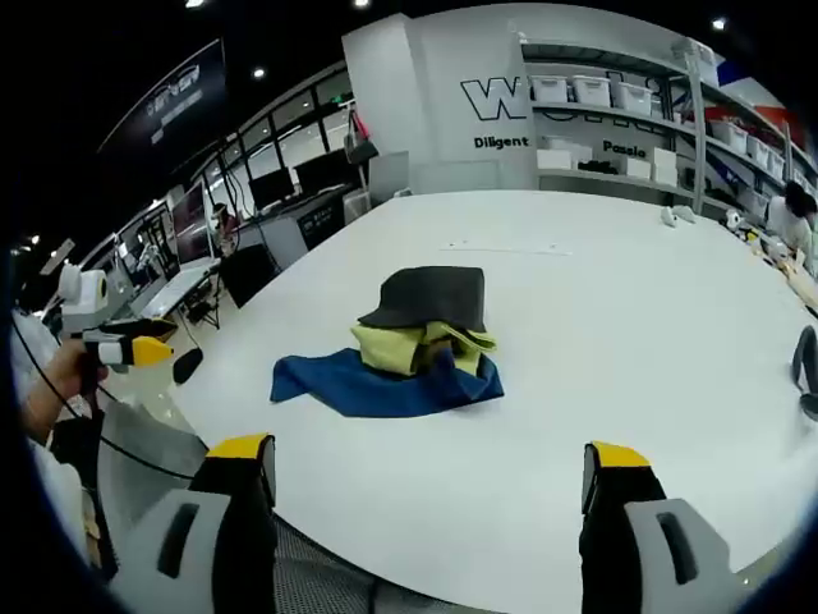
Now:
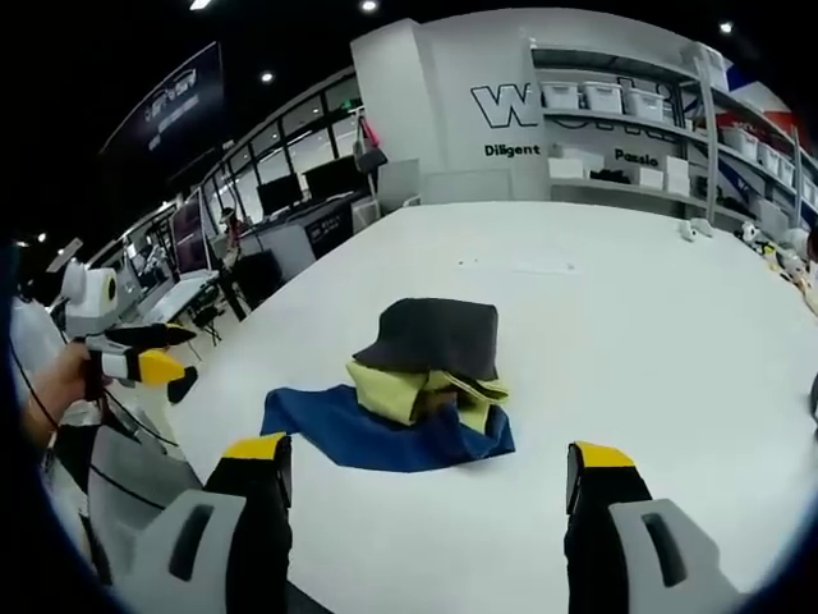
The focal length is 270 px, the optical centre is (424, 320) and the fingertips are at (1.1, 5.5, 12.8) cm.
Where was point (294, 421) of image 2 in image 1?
[302, 383]
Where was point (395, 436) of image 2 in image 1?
[397, 387]
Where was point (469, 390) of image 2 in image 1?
[462, 338]
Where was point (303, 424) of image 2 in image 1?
[311, 384]
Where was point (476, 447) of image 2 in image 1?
[470, 387]
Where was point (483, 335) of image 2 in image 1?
[472, 293]
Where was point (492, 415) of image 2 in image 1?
[482, 362]
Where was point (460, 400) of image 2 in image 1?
[454, 347]
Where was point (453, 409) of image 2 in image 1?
[449, 355]
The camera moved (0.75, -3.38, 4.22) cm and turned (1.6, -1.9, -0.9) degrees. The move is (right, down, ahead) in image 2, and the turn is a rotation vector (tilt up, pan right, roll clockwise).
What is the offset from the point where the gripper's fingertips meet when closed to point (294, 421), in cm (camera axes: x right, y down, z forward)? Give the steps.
Same point in image 1: (302, 383)
Lens distortion: too large to triangulate
Depth by eye ≈ 29.0 cm
Right of the camera ≈ -16.0 cm
Down from the camera ≈ 12.5 cm
Offset = (right, down, depth) − fingertips = (-16.0, 12.5, 29.0) − (1.1, 5.5, 12.8) = (-17.1, 7.0, 16.2) cm
If I closed now, would that point be between the fingertips? no
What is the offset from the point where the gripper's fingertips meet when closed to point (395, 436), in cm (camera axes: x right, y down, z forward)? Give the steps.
Same point in image 1: (397, 387)
Lens distortion: too large to triangulate
Depth by eye ≈ 25.5 cm
Right of the camera ≈ -2.9 cm
Down from the camera ≈ 11.8 cm
Offset = (right, down, depth) − fingertips = (-2.9, 11.8, 25.5) − (1.1, 5.5, 12.8) = (-4.0, 6.3, 12.7) cm
If I closed now, would that point be between the fingertips? no
